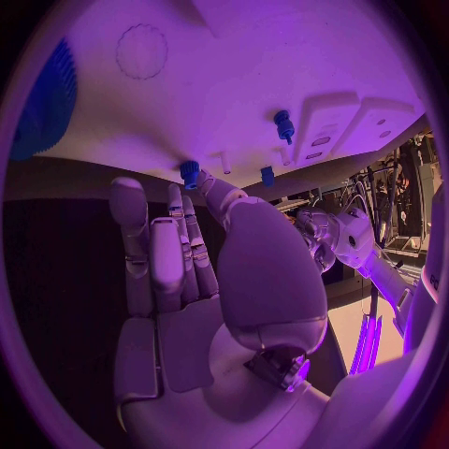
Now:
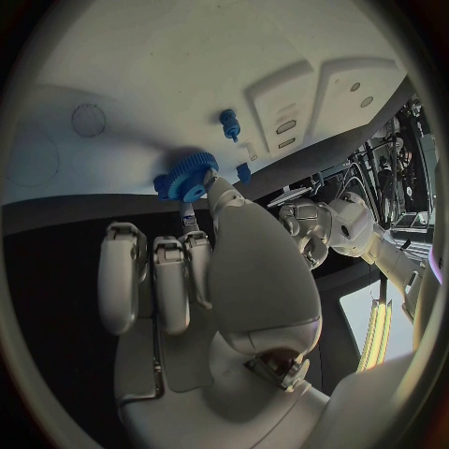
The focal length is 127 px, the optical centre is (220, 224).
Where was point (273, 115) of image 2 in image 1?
[317, 129]
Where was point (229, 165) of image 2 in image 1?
[255, 166]
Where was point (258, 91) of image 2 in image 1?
[317, 104]
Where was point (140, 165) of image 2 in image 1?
[174, 143]
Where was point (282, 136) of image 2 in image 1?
[314, 148]
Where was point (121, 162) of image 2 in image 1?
[154, 133]
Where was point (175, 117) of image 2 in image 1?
[238, 99]
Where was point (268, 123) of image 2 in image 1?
[311, 134]
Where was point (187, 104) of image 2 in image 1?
[257, 90]
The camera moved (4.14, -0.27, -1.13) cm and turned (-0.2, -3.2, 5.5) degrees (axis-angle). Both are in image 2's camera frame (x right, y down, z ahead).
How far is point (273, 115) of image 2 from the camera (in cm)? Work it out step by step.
In image 1: (317, 129)
Lens distortion: too large to triangulate
Estimated depth ≈ 9.1 cm
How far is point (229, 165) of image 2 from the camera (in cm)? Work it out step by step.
In image 1: (255, 166)
Lens distortion: too large to triangulate
Estimated depth ≈ 18.0 cm
